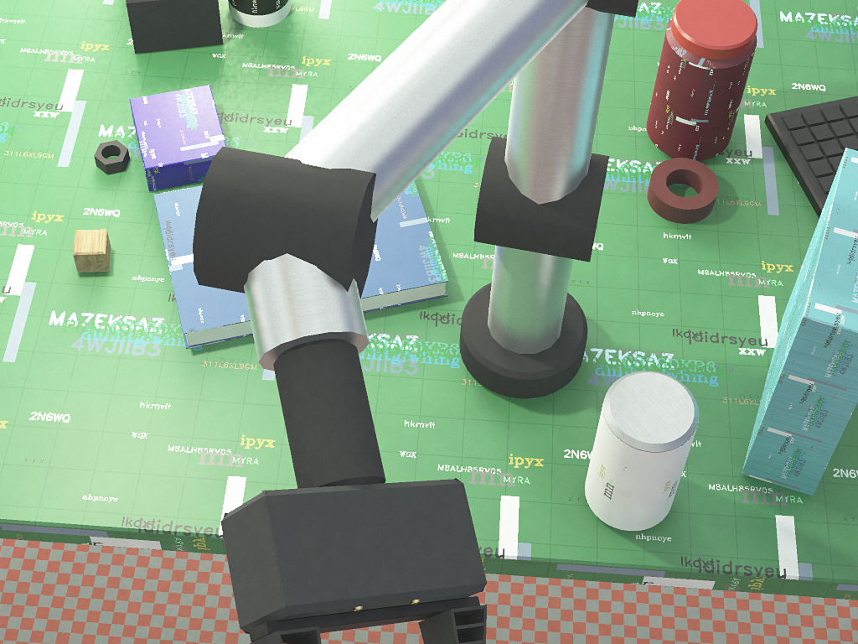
How far are the jar at x=701, y=77 and the cube at x=91, y=251 from each other? I need it in metres.
~0.52 m.
How far from the camera would you say point x=799, y=485 is? I need it in metres.
~1.13 m.
Next, the distance between the nut at x=109, y=152 and point x=699, y=400. I need it in metres.
~0.55 m.
Estimate the distance that separates point x=741, y=589 and point x=799, y=485. I need it in metres.
~0.09 m.
